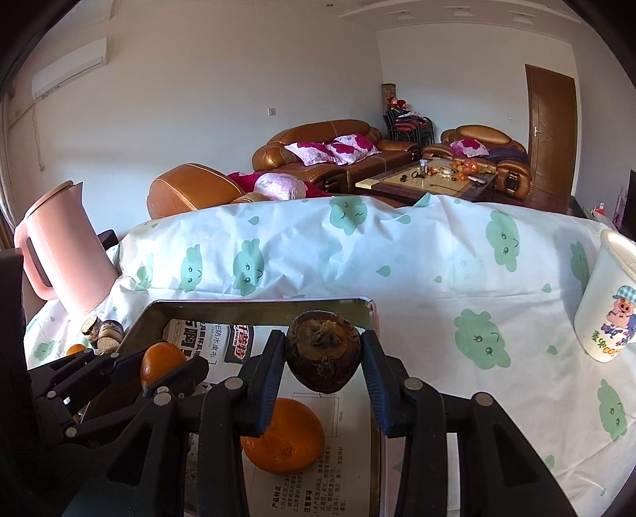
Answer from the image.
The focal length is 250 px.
relative depth the point at (364,167) wrt the point at (300,349) = 2.2 metres.
relative depth the point at (345,154) wrt the point at (491,362) = 2.3 metres.
relative depth the point at (374,97) wrt the point at (446,239) = 3.1 metres.
camera-to-point at (462,106) distance = 2.8 metres.
